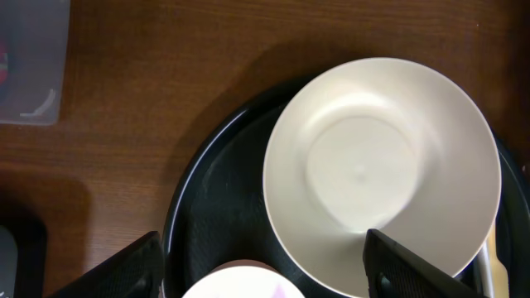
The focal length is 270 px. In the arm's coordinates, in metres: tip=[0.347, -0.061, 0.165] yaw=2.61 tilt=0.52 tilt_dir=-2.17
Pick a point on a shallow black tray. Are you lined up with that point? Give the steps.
Shallow black tray: pixel (218, 232)
Spot straight below the gripper: (257, 194)
Offset right in the image ≈ -0.039 m
Offset up in the image ≈ -0.037 m
Image right, in the arm's axes = (cos(yaw), sin(yaw)) = (cos(2.61), sin(2.61)) = (-0.862, 0.507)
Image up, in the arm's axes = (-sin(yaw), cos(yaw)) = (-0.507, -0.862)
Move = offset right × image right + offset up × image up = -0.039 × (-0.862, 0.507) + (-0.037) × (-0.507, -0.862) = (0.052, 0.012) m
Target = tip + move = (0.347, -0.061) + (0.052, 0.012) = (0.399, -0.049) m
Distance to move = √(0.052² + 0.012²) = 0.053 m
Lined up (within 0.02 m)? 0.053 ≥ 0.02, so no
